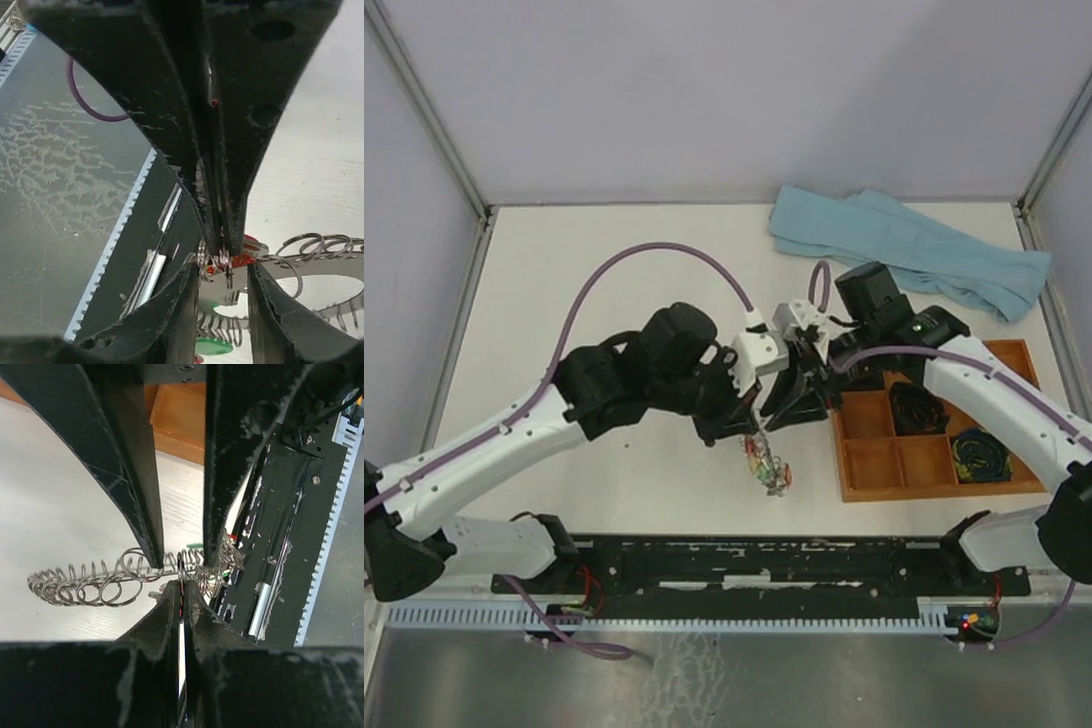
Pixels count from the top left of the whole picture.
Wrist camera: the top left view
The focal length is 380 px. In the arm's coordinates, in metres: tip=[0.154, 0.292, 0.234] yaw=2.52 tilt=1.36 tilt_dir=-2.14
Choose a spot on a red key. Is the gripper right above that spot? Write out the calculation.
Red key: pixel (211, 268)
Spot straight below the gripper: (223, 269)
Gap right in the image ≈ -0.007 m
Gap up in the image ≈ 0.004 m
Image right, in the arm's axes = (cos(yaw), sin(yaw)) = (cos(2.52), sin(2.52)) = (-0.813, 0.582)
Image up, in the arm's axes = (-sin(yaw), cos(yaw)) = (-0.582, -0.813)
Move = gap right × image right + gap up × image up = -0.007 × (-0.813, 0.582) + 0.004 × (-0.582, -0.813) = (0.003, -0.007) m
New position = tip + move = (0.154, 0.292) + (0.003, -0.007) = (0.157, 0.285) m
Length of the move = √(0.003² + (-0.007)²) = 0.008 m
Lined up (within 0.02 m)? 0.008 < 0.02, so yes
